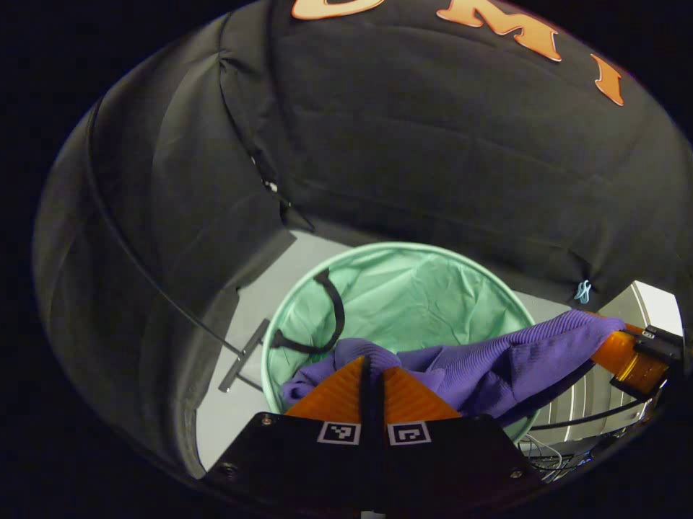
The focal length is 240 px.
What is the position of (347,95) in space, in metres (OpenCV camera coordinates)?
(-0.015, -0.495, 0.467)

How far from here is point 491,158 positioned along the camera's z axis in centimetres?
48.5

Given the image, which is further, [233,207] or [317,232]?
[317,232]

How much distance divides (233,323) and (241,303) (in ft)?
0.28

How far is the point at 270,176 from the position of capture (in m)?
0.78

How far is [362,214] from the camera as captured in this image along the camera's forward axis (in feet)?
2.61

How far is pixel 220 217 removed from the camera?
67.6 centimetres

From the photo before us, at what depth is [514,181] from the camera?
500 mm

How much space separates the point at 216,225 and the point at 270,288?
1.034ft

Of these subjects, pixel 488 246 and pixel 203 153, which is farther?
pixel 488 246

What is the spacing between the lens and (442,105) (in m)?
0.42

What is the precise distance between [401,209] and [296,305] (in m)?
0.57

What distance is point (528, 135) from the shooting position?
1.234 ft

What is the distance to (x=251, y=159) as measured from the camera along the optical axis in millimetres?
694

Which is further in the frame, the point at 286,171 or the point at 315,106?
the point at 286,171

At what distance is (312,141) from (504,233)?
2.335 ft

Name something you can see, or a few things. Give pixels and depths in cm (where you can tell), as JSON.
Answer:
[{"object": "thin black cable", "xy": [162, 291]}, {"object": "purple ribbed garment", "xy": [491, 367], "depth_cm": 14.5}, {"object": "round mint-green hamper", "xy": [405, 288], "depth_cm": 37.0}]

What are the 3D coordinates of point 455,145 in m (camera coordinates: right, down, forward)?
(0.280, -0.353, 0.498)
